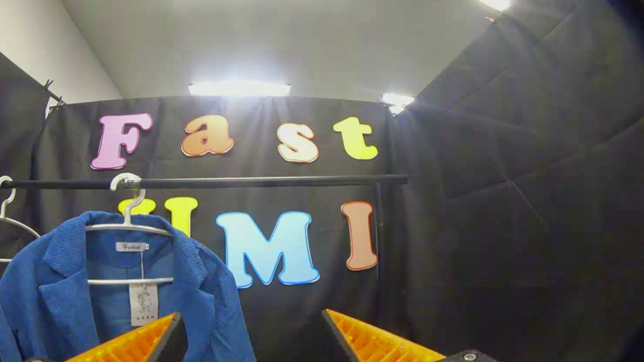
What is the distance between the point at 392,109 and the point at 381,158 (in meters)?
0.380

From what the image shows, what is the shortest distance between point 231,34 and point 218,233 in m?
2.026

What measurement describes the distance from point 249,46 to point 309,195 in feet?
6.331

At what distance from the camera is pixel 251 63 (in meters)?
2.420

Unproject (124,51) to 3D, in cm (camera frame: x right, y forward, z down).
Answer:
(-169.2, 180.3, -139.4)

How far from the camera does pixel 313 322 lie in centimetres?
84.1

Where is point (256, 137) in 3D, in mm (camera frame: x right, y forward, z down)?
(-272, 1141, -208)

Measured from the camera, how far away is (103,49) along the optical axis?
66.20 inches

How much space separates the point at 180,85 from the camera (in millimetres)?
2463

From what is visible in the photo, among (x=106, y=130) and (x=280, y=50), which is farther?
(x=280, y=50)

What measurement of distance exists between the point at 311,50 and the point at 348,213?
2.031 m

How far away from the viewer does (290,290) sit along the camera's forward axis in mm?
860

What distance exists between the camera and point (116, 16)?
1398 millimetres

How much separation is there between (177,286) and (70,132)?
1.136m

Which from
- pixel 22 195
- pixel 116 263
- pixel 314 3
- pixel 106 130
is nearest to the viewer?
pixel 116 263

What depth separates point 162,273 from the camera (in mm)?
360

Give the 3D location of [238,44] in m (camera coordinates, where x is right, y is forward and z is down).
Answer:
(-0.663, 2.142, -1.393)

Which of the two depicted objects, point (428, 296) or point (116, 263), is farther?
point (428, 296)

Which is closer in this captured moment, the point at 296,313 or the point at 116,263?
the point at 116,263

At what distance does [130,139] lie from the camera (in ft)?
3.140

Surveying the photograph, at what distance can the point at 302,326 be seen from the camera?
82.3cm

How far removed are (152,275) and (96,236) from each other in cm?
11.5

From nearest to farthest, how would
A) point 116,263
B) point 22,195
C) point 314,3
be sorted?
point 116,263
point 22,195
point 314,3
